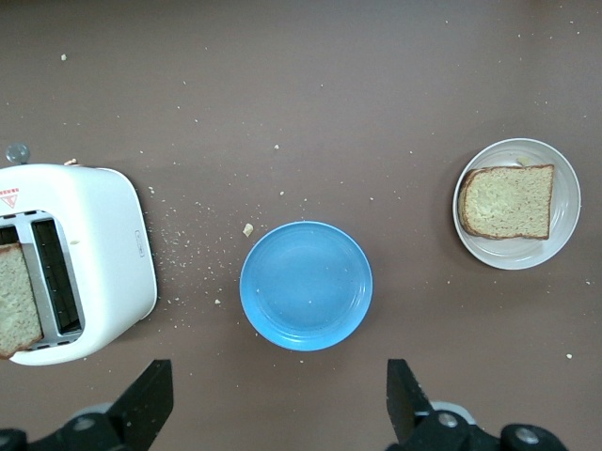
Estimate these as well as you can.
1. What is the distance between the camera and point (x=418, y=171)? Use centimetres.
Somewhere near 55.6 centimetres.
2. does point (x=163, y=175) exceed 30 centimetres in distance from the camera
Yes.
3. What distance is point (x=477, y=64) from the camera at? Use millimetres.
544 millimetres, roughly.
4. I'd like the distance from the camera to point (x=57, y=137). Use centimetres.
I'd estimate 52.9 centimetres.
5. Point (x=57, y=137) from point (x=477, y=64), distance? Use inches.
24.9 inches
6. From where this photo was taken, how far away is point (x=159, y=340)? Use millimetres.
Around 565 millimetres.
